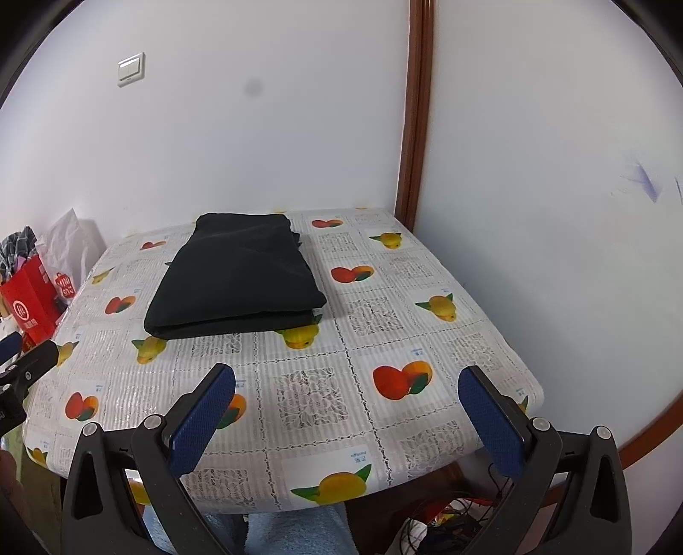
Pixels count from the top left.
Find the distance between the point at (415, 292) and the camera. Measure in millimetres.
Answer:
~438 millimetres
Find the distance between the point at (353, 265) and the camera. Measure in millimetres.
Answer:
~490 millimetres
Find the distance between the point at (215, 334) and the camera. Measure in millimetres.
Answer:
~328 millimetres
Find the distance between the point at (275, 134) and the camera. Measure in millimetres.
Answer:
~557 millimetres
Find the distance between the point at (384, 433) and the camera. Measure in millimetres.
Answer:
~246 millimetres
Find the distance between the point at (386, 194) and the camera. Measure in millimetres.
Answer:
~729 millimetres
